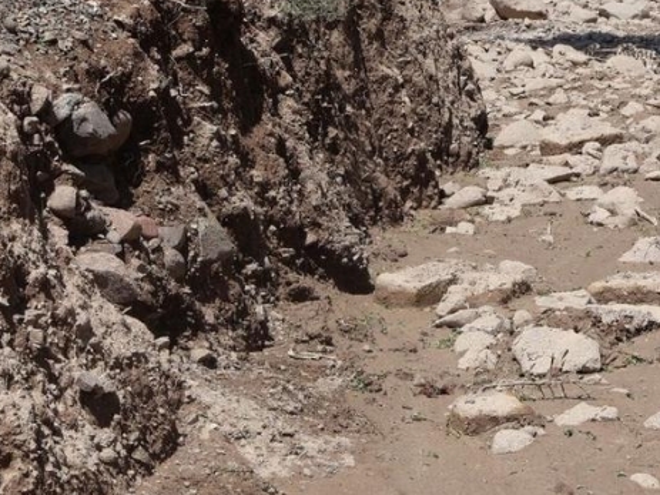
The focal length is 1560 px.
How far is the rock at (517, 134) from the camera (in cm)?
990.6
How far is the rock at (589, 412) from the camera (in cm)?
547.7
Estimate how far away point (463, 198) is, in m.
8.531
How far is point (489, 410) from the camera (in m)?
5.410
